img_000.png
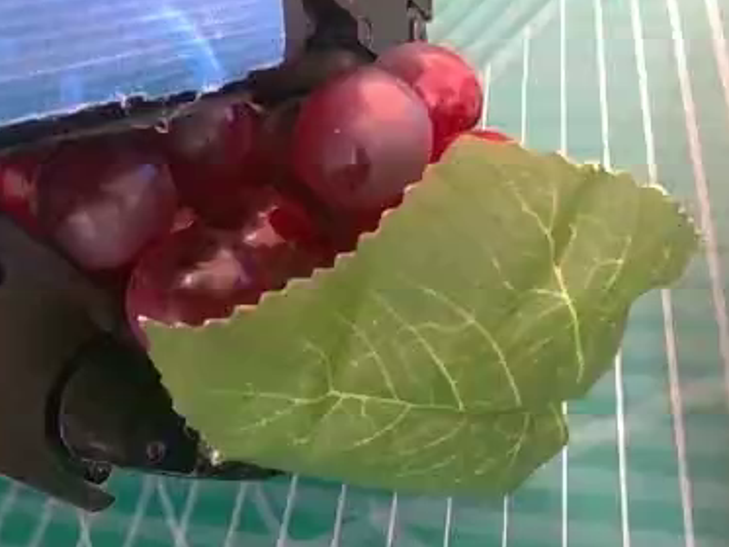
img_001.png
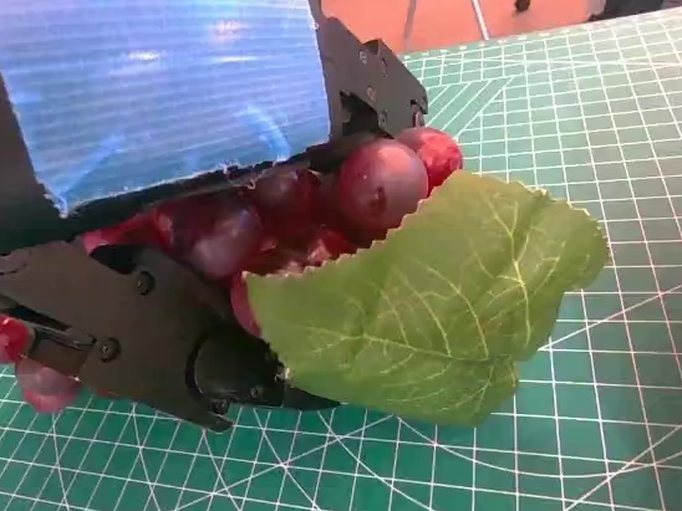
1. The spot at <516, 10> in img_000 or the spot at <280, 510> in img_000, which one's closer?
the spot at <280, 510> in img_000
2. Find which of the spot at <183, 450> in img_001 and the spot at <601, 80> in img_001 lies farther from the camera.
the spot at <601, 80> in img_001
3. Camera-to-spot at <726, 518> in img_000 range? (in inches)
5.7 inches
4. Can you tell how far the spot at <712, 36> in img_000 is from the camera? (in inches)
9.3 inches
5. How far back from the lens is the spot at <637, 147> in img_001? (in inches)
7.6 inches
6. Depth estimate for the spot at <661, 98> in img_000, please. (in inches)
8.7 inches
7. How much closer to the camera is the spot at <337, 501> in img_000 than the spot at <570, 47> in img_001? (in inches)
4.1 inches
